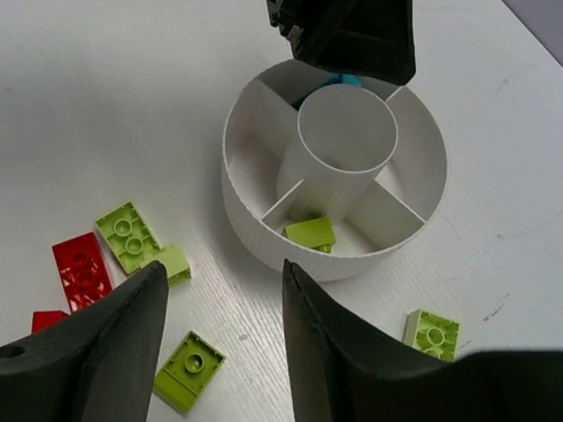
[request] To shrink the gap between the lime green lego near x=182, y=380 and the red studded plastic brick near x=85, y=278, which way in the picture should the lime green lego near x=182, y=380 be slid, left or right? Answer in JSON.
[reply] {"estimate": "left"}
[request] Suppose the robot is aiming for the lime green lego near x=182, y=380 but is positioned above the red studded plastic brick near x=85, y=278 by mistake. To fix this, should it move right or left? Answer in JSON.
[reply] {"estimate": "right"}
